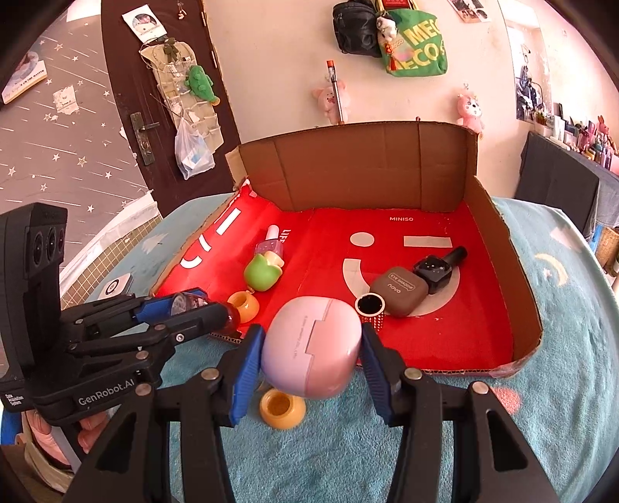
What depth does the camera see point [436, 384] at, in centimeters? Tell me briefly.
From the lens, point [436, 384] is about 6.6 cm away.
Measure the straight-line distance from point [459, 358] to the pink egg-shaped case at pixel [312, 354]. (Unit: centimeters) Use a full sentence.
The pink egg-shaped case at pixel [312, 354] lies at a distance from point [459, 358] of about 14.4 cm.
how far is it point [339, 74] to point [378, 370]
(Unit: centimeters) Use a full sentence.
Point [378, 370] lies at a distance from point [339, 74] of about 135.7 cm.
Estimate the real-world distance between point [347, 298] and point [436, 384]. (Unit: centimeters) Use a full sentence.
A straight line from point [347, 298] to point [436, 384] would be 16.8 cm long.
